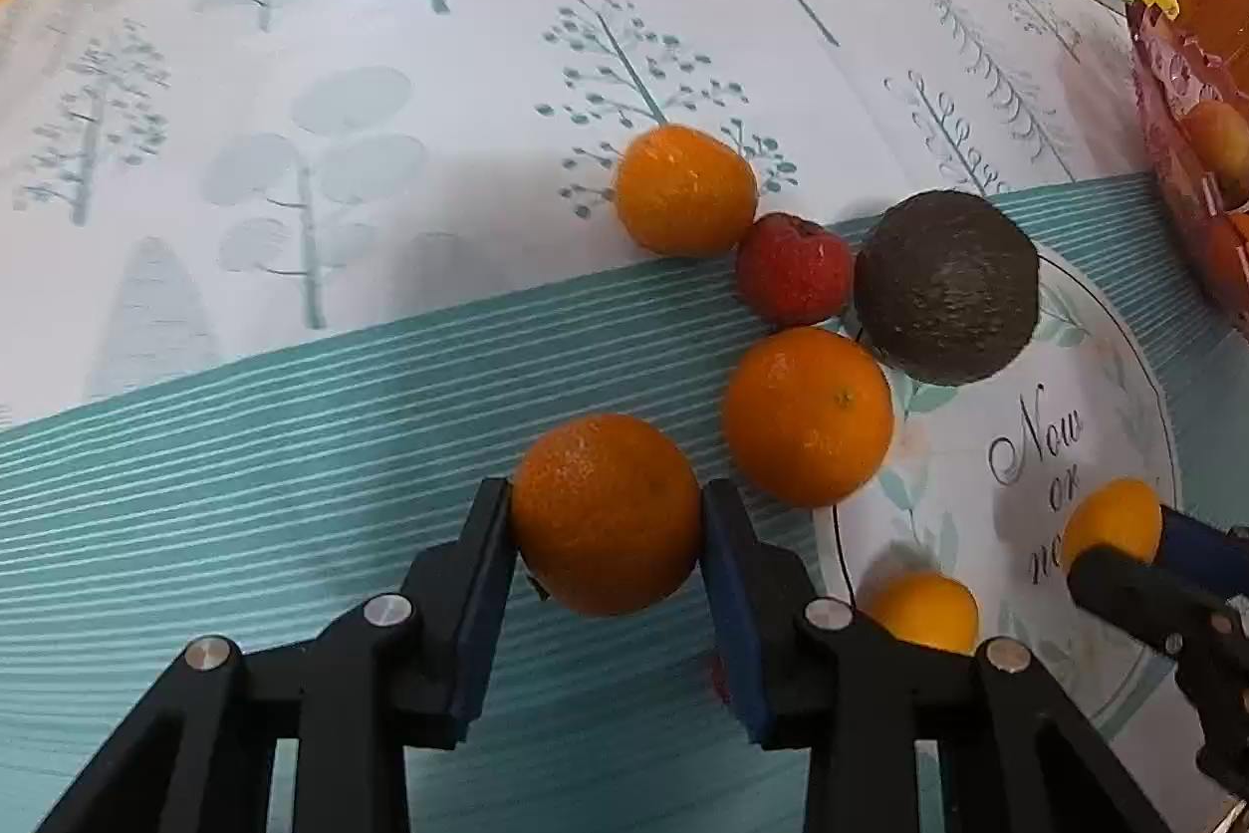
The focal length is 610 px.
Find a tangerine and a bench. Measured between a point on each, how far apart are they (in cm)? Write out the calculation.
Tangerine: at (608, 513), depth ≈ 10.6 cm
Bench: at (204, 486), depth ≈ 14.5 cm
Offset across the image ≈ 11.4 cm
Depth offset = 14.5 − 10.6 = 3.9 cm
Straight-line distance = √(offset across the image² + depth offset²) = √(11.4² + 3.9²) = 12.0 cm
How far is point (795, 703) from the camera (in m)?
0.067
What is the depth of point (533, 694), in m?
0.137
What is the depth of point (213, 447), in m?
0.149
